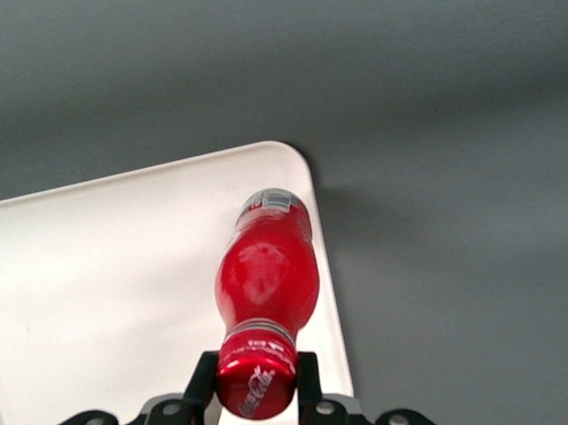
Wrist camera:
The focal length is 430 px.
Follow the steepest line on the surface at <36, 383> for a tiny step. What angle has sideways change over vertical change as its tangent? approx. 90 degrees
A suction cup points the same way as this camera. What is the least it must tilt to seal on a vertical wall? approx. 83 degrees
